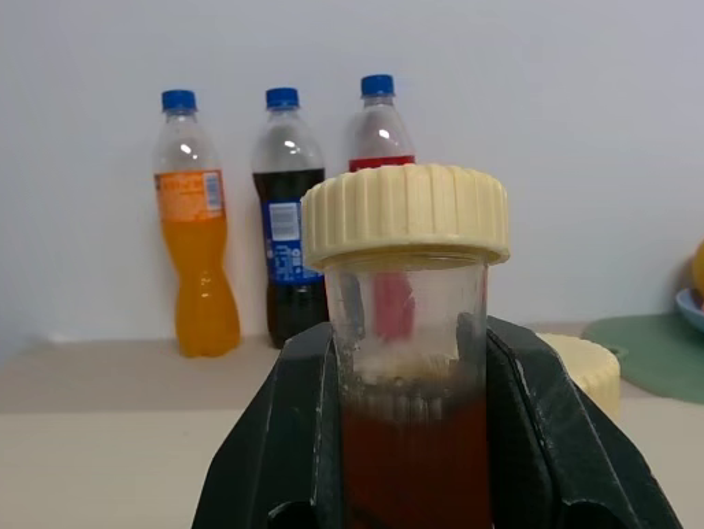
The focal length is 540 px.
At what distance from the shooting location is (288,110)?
503 mm

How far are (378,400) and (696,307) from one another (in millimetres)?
494

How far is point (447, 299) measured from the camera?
0.076 meters

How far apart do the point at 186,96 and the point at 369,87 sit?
16.5cm

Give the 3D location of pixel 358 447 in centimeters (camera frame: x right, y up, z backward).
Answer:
(0.1, -2.6, -7.7)

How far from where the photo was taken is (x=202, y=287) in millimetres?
524

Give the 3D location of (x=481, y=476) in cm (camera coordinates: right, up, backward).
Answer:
(1.9, -3.0, -7.7)

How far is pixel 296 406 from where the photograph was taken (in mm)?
69

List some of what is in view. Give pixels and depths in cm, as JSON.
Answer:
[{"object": "brown tube", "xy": [411, 410], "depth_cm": 7.5}]

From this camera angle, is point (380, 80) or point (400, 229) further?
point (380, 80)

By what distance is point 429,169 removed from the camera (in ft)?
0.240

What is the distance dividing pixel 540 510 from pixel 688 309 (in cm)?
47.3

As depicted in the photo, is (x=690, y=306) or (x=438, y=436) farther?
(x=690, y=306)

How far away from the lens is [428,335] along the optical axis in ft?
0.248

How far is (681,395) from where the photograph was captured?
0.368m

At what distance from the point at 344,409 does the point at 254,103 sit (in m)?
0.489

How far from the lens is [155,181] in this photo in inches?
19.91

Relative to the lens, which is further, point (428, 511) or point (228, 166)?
point (228, 166)
